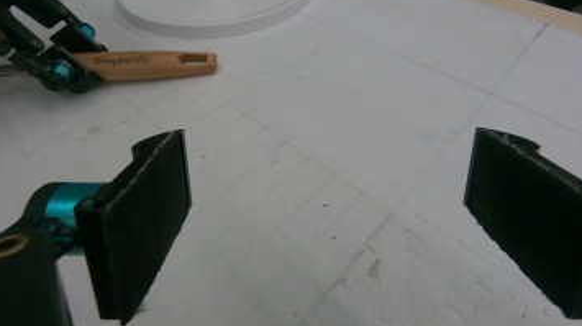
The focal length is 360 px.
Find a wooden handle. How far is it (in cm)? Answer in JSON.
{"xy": [125, 64], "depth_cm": 26.9}
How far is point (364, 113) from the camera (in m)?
0.25
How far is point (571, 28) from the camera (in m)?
0.32
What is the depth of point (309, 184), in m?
0.21
